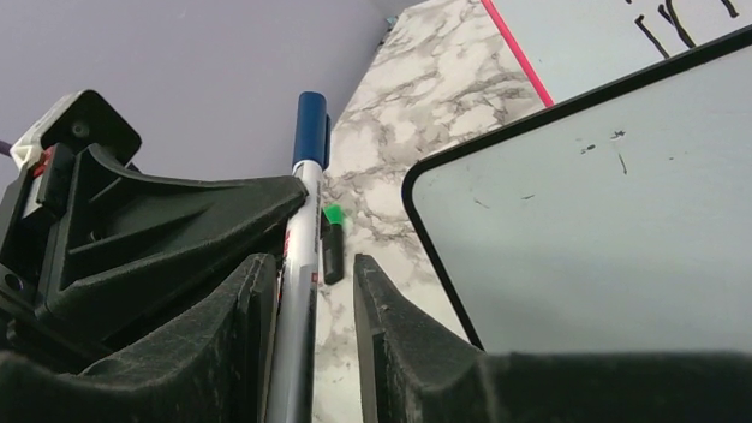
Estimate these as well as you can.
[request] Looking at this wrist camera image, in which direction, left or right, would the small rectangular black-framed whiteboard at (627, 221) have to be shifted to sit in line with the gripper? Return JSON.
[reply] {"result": "left"}
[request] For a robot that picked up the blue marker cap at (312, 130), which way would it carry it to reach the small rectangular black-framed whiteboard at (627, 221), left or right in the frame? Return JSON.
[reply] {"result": "right"}
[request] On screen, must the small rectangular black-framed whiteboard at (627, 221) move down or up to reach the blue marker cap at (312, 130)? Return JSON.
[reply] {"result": "up"}
